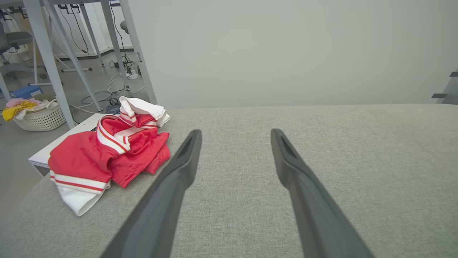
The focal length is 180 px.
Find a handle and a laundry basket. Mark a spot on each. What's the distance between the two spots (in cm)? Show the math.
Handle: at (331, 239), depth ≈ 5.1 cm
Laundry basket: at (45, 119), depth ≈ 97.4 cm
Offset across the image ≈ 110.8 cm
Depth offset = 97.4 - 5.1 = 92.3 cm
Straight-line distance = sqrt(offset across the image^2 + depth offset^2) = sqrt(110.8^2 + 92.3^2) = 144.2 cm
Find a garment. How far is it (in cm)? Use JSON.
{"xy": [104, 155], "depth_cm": 24.7}
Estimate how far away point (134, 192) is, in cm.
25.3
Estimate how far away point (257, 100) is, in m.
0.700
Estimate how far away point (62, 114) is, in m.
1.057
